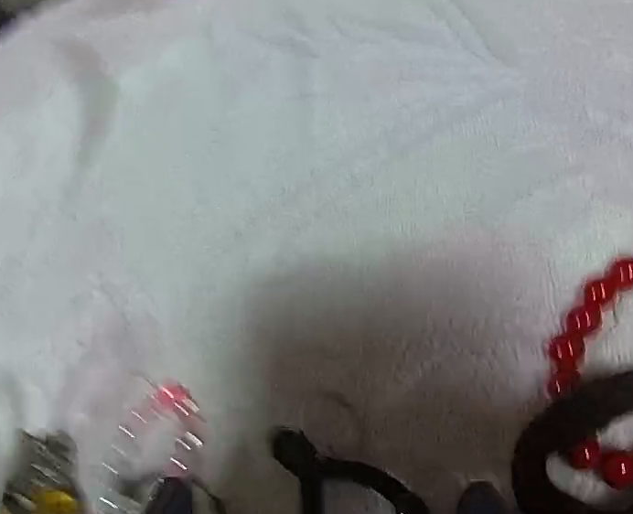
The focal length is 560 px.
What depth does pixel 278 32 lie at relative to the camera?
0.329 metres

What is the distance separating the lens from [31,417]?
0.236m

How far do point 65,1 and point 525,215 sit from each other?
0.589 m

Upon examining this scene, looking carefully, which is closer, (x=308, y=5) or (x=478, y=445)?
(x=478, y=445)

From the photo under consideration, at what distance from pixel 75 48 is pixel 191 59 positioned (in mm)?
176

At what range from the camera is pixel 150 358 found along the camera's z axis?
20.9 centimetres

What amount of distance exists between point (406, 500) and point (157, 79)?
349 millimetres

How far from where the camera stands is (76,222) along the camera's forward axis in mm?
313

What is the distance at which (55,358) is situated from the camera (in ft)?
0.808

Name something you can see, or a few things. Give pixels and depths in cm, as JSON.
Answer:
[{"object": "thick dark scrunchie", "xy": [616, 460], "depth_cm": 10.8}]

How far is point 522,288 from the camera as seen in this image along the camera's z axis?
5.88 inches

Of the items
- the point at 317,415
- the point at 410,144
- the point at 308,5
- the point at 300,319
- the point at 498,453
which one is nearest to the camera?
the point at 498,453

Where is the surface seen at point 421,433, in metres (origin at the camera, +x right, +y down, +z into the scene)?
(0.028, 0.046, 0.141)

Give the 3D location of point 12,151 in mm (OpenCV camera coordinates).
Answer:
(-287, -110, 475)

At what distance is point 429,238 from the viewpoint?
174mm

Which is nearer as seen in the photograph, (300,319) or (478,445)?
(478,445)

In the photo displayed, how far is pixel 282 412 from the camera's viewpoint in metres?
0.166

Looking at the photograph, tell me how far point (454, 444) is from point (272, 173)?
140 mm
